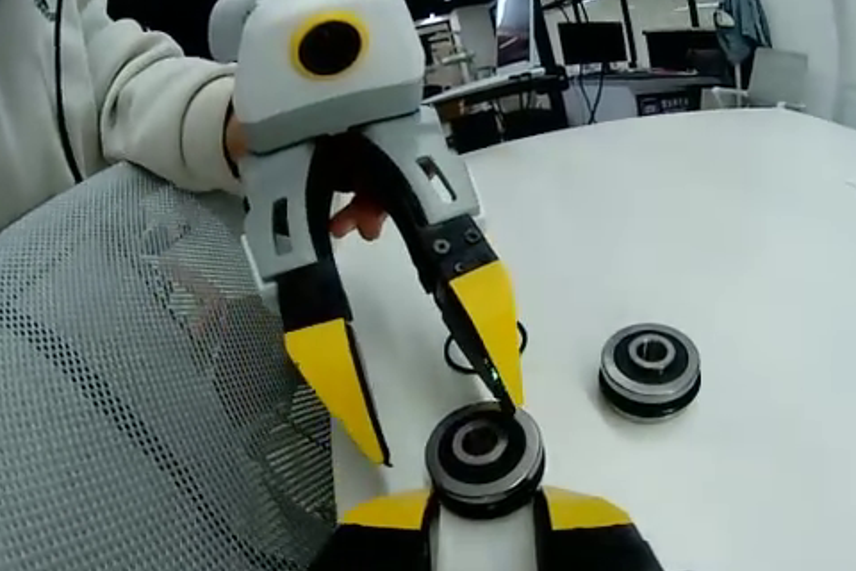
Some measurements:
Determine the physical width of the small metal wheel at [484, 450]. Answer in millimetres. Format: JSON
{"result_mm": 39}
